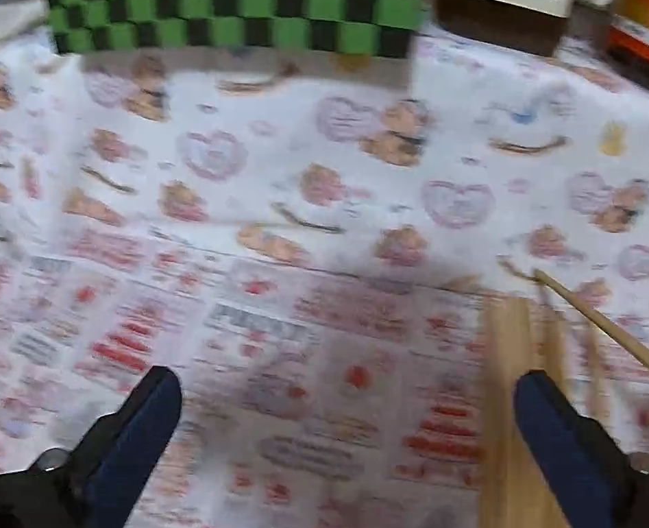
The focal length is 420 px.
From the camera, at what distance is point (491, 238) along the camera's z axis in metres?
0.22

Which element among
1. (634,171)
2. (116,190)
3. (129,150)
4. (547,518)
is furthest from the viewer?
(116,190)

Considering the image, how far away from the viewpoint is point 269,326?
23.1 cm

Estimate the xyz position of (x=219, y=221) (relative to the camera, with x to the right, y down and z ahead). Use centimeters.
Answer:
(-6.4, -2.6, 24.9)

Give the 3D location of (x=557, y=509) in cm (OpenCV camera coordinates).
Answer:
(10.8, 11.7, 15.2)

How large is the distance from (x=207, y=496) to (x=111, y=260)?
17.1cm

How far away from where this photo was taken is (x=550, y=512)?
0.15 meters

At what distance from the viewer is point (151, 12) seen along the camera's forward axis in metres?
0.14

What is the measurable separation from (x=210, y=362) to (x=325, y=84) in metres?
0.15

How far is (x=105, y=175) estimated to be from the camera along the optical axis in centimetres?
23.7

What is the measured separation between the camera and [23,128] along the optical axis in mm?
221

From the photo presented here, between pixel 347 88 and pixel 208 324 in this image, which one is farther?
pixel 208 324

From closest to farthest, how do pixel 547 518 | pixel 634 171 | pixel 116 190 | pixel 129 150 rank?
pixel 547 518 → pixel 634 171 → pixel 129 150 → pixel 116 190

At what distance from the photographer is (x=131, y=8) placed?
0.467 feet

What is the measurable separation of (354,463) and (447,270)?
0.13 m

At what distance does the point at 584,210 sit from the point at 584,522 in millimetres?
181

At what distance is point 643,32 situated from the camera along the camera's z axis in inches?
5.89

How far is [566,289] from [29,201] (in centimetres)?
38.4

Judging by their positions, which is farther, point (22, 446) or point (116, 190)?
point (116, 190)

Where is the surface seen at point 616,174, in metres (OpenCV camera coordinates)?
(0.150, -0.045, 0.176)

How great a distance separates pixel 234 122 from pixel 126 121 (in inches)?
2.66

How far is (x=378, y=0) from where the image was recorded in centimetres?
12.9
